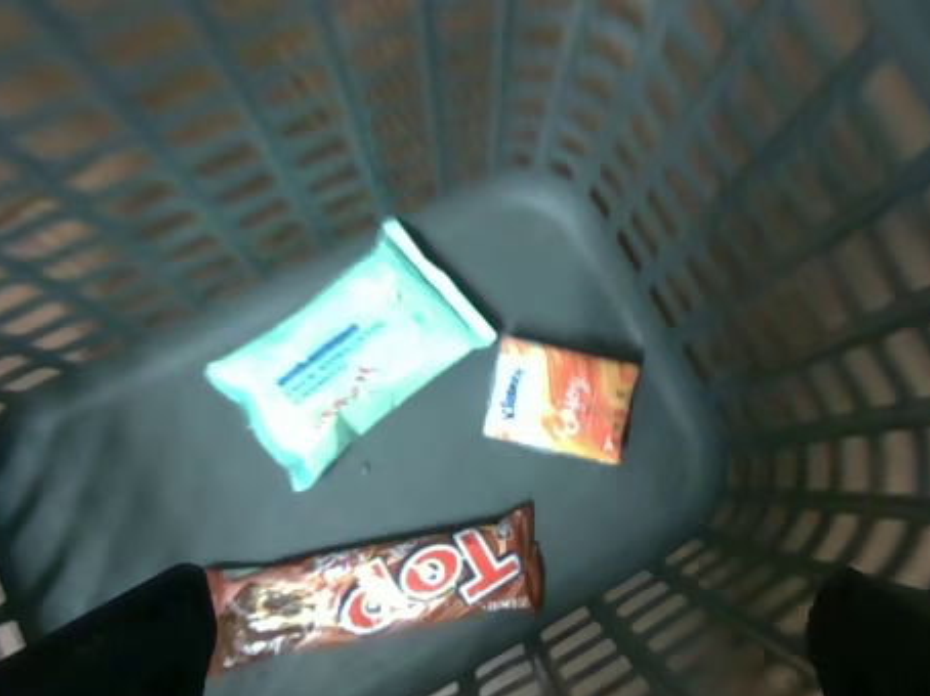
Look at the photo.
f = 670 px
**If the wrist camera rolled 180 degrees about its lens axis, on which side of the small orange sachet at <562, 400> would the teal wipes packet at <349, 353> appear, left or right? Return JSON.**
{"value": "right"}

**If a box is put right beside the small orange sachet at <562, 400> on its left-hand side in the picture, is it horizontally closer to the teal wipes packet at <349, 353> than the small orange sachet at <562, 400> is? Return JSON.**
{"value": "yes"}

